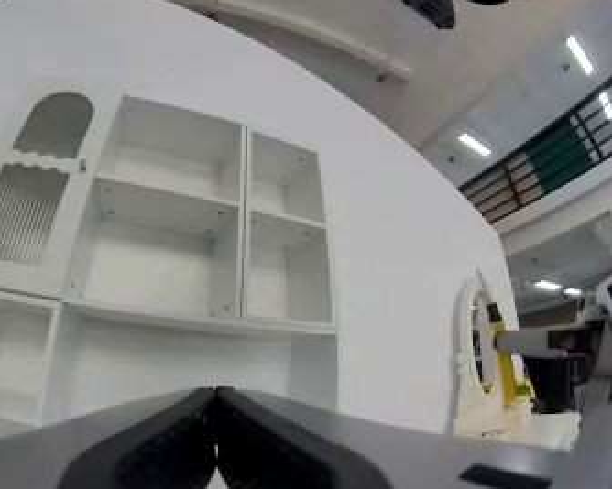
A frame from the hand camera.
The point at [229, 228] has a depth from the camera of 0.764 meters.
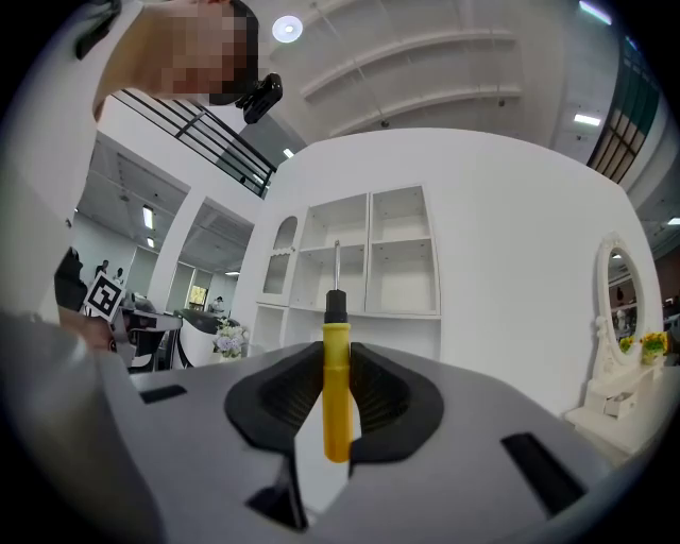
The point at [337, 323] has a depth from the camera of 0.108 meters.
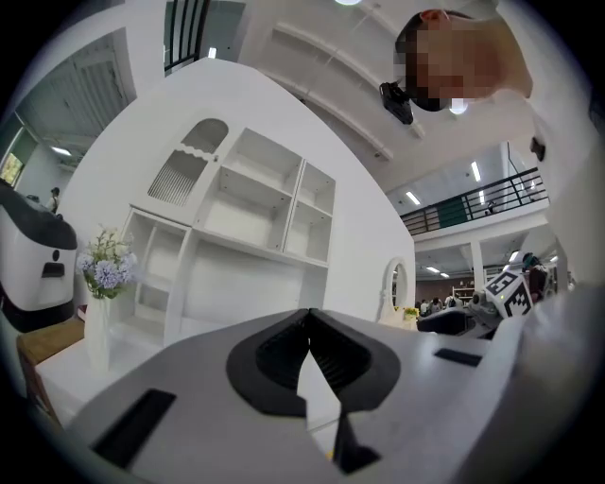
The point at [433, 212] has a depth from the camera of 3.513 meters.
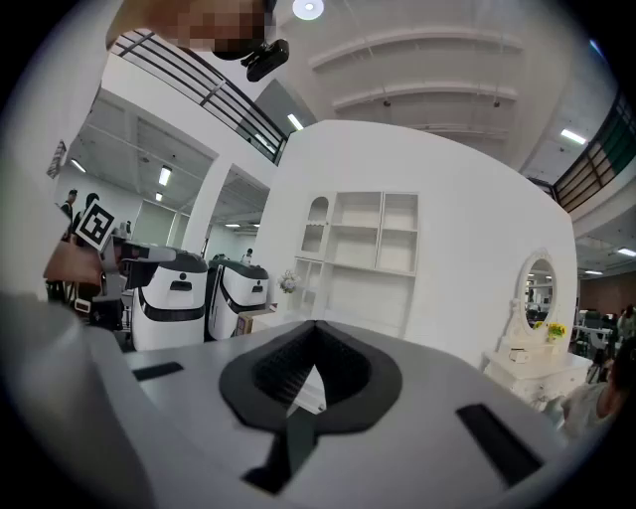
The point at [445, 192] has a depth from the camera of 1.068 meters.
